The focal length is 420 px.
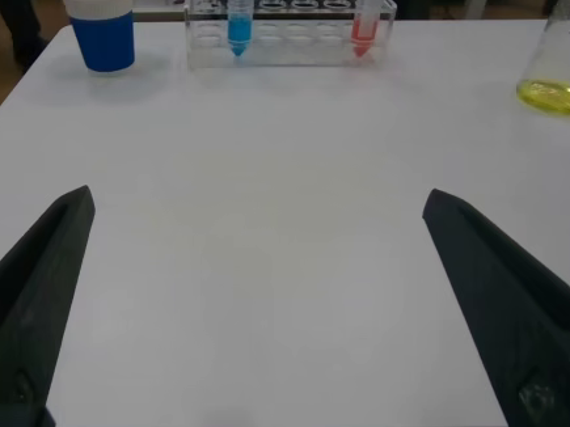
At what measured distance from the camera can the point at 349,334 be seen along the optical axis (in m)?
0.257

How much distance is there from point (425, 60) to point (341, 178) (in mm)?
283

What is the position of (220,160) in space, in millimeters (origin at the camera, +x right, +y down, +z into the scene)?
(-58, -47, 373)

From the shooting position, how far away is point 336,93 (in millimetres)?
481

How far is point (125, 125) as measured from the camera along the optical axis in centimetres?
40.3

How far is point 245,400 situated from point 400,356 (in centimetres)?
9.2

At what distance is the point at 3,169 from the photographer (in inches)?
13.35

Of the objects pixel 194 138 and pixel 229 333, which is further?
pixel 194 138

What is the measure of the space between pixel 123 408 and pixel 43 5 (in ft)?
11.236

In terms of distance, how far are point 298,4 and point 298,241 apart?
1.125 ft

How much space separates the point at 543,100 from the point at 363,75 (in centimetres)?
18.3

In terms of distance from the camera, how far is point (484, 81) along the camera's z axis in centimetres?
52.5

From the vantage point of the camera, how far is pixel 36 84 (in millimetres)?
451

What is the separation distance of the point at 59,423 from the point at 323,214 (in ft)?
0.729

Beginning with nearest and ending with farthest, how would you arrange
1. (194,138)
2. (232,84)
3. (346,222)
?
1. (346,222)
2. (194,138)
3. (232,84)

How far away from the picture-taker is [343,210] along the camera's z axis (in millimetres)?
339

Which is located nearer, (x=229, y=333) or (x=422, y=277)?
(x=229, y=333)

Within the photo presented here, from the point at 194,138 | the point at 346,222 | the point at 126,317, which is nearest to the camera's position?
the point at 126,317

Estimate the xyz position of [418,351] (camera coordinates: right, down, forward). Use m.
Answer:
(0.075, 0.079, 0.254)

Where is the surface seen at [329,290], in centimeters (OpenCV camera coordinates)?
(2.8, 5.0, 28.0)

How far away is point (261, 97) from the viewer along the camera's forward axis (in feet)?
1.518

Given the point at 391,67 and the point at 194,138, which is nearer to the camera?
the point at 194,138

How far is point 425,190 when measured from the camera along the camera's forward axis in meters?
0.366
